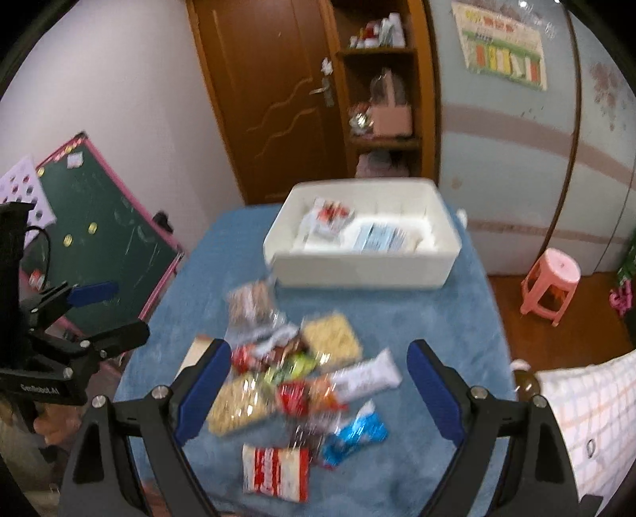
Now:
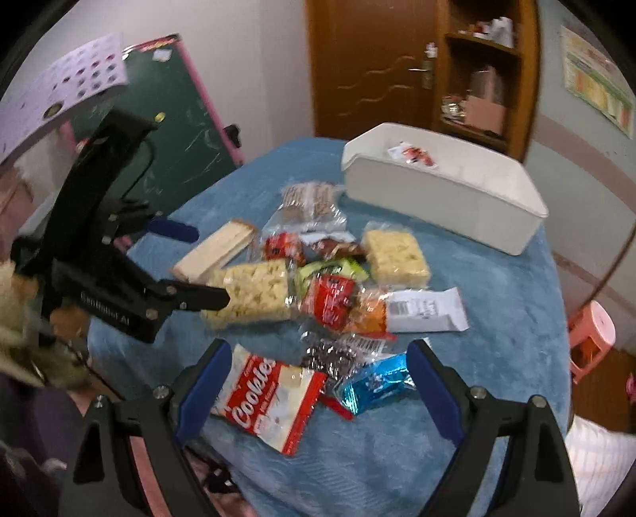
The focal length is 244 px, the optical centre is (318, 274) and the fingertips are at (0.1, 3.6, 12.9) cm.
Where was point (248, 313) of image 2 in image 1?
[240, 423]
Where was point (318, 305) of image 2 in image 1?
[285, 405]
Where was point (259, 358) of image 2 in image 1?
[262, 450]
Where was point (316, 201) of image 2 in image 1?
[256, 307]
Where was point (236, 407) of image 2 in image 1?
[261, 483]
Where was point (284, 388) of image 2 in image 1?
[285, 464]
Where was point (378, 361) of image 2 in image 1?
[339, 428]
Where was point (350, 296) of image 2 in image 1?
[305, 393]
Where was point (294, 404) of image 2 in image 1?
[295, 471]
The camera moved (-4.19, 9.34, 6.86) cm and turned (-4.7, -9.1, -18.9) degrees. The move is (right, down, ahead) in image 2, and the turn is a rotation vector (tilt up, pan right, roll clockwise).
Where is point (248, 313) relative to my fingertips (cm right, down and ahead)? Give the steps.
In image 1: (240, 423)
Lens distortion: too large to triangulate
Estimated depth ≈ 21.0 cm
Right of the camera ≈ -6.3 cm
Down from the camera ≈ 3.5 cm
From the fingertips = (right, down, depth) − fingertips = (-6.3, 3.5, 21.0) − (0.1, 3.6, 12.9) = (-6.4, -0.1, 8.1) cm
Between the fingers? no
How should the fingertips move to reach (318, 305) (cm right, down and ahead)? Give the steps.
In image 1: (285, 405)
Lens distortion: too large to triangulate
Estimated depth ≈ 20.2 cm
Right of the camera = (x − centre x) × depth ÷ focal length = (318 − 318) × 20.2 ÷ 244 = 0.0 cm
Down from the camera = (y − centre y) × depth ÷ focal length = (305 − 274) × 20.2 ÷ 244 = 2.6 cm
From the fingertips = (right, down, depth) − fingertips = (0.0, 2.6, 20.2) − (0.1, 3.6, 12.9) = (-0.1, -1.0, 7.3) cm
Between the fingers? no
